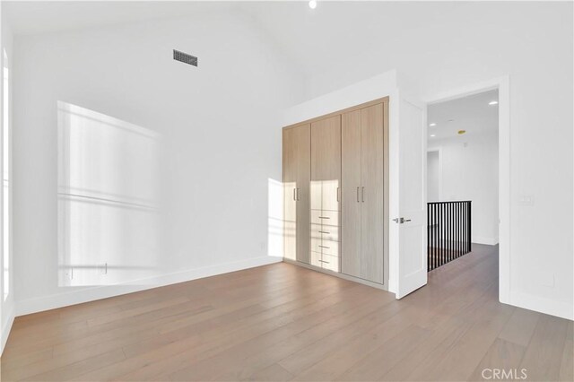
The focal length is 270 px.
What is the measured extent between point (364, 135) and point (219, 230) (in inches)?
95.4

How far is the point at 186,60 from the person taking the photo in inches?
146

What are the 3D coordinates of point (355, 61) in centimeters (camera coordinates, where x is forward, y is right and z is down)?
(452, 115, -218)

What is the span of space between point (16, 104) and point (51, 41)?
0.74m

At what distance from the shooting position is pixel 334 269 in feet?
12.5

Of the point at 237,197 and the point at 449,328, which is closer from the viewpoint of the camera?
the point at 449,328

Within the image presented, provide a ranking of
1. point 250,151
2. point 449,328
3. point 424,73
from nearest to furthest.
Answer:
1. point 449,328
2. point 424,73
3. point 250,151

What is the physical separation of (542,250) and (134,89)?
4.79m

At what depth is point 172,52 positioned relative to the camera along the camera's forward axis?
11.7 feet

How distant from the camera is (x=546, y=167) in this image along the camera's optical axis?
263cm

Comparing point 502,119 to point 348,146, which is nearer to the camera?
point 502,119

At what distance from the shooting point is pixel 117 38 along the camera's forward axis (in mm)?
3131

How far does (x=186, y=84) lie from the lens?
370 cm

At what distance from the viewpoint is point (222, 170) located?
13.2 feet

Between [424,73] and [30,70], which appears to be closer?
[30,70]

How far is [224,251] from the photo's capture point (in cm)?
401

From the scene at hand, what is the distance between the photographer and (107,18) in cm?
291

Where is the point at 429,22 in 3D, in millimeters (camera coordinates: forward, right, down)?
(3549, 1876, -2219)

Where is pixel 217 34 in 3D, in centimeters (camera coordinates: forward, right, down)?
(399, -103, -232)

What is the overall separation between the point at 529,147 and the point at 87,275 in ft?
15.8

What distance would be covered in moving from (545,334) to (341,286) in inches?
73.6

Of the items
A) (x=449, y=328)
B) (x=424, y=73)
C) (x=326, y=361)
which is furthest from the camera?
(x=424, y=73)

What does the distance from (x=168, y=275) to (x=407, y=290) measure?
9.68ft
